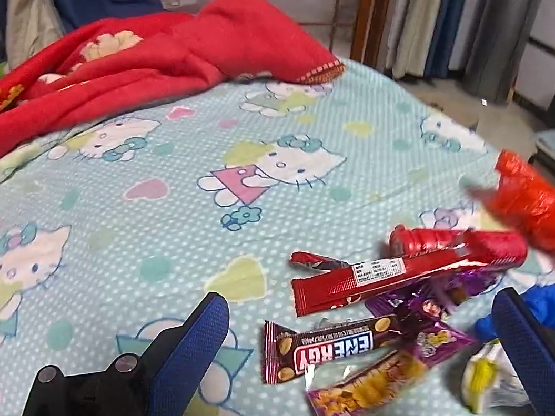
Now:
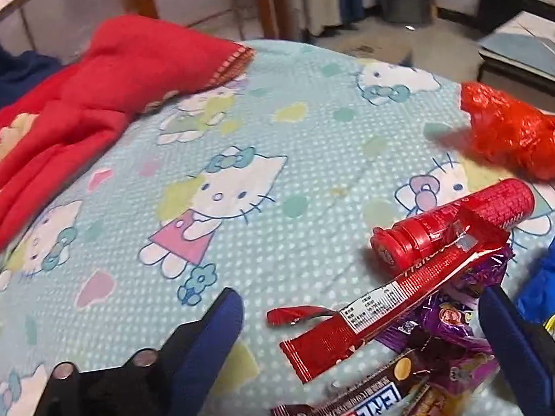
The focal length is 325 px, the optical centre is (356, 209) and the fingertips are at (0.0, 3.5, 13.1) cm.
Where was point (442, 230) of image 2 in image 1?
[447, 242]
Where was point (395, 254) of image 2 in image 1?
[406, 247]
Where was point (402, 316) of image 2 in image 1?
[395, 290]
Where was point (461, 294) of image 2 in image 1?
[445, 296]
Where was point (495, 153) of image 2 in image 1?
[510, 214]
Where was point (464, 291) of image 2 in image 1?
[447, 294]
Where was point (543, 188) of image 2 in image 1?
[541, 254]
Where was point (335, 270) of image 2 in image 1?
[355, 247]
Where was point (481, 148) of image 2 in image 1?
[501, 206]
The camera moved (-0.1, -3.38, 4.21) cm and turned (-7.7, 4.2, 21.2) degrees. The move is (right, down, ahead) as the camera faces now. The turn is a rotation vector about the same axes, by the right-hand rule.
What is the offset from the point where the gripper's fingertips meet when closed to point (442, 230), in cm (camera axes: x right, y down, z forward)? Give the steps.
Same point in image 1: (447, 242)
Lens distortion: small
Without the rotation = (447, 242) rotated by (7.7, -4.2, -21.2) degrees = (420, 169)
Shift in y = 169 − 230 = -61 px
Pixels from centre = 169 − 209 = -40 px
Depth = (focal length × move down − pixels from centre × move ahead) ÷ shift = (325 × (-3.38) − (-40) × 4.21) ÷ (-61) = (-1098.5 − (-168.4)) ÷ (-61) = -930.1 ÷ (-61) = 15.2 cm
Right of the camera ≈ 4.2 cm
Down from the camera ≈ 1.0 cm
From the fingertips = (right, down, depth) − fingertips = (4.2, 1.0, 15.2) − (0.0, 3.5, 13.1) = (4.2, -2.5, 2.1) cm
Is that point where the fingertips would close? no
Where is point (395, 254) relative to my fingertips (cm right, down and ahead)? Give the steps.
Same point in image 1: (406, 247)
Lens distortion: small
Without the rotation = (406, 247) rotated by (7.7, -4.2, -21.2) degrees = (384, 188)
Shift in y = 188 − 254 = -66 px
Pixels from centre = 188 − 209 = -21 px
Depth = (focal length × move down − pixels from centre × move ahead) ÷ shift = (325 × (-3.38) − (-21) × 4.21) ÷ (-66) = (-1098.5 − (-88.41)) ÷ (-66) = -1010.09 ÷ (-66) = 15.3 cm
Right of the camera = (x − centre x) × depth ÷ focal length = (395 − 356) × 15.3 ÷ 325 = 1.8 cm
Down from the camera = (y − centre y) × depth ÷ focal length = (254 − 209) × 15.3 ÷ 325 = 2.1 cm
From the fingertips = (right, down, depth) − fingertips = (1.8, 2.1, 15.3) − (0.0, 3.5, 13.1) = (1.8, -1.4, 2.2) cm
Is that point where the fingertips would close? no
